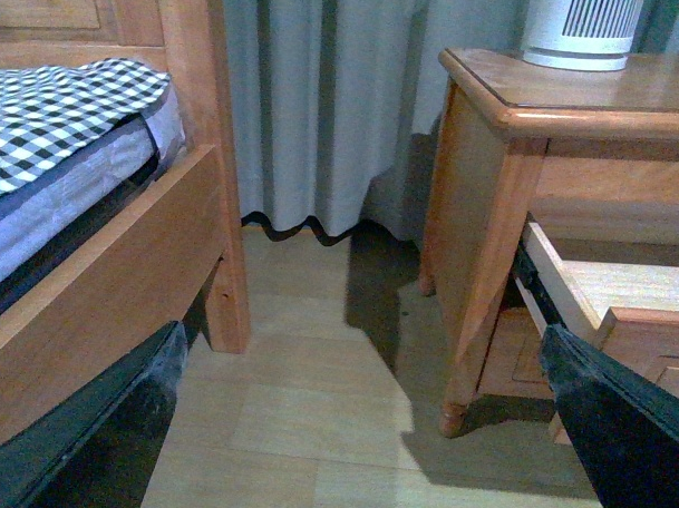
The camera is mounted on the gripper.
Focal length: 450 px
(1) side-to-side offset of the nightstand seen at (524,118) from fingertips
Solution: Right: 17 cm.
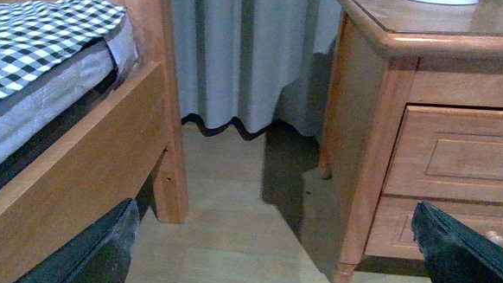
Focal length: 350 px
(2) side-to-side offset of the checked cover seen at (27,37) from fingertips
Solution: Left: 24 cm.
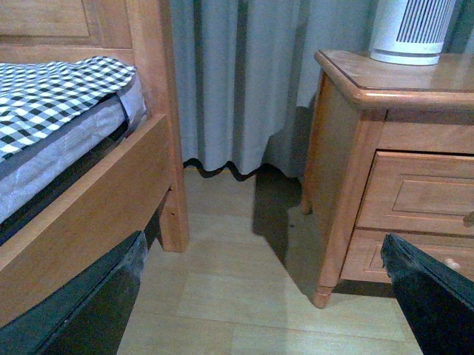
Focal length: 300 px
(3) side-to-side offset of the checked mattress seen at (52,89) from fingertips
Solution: Left: 24 cm.
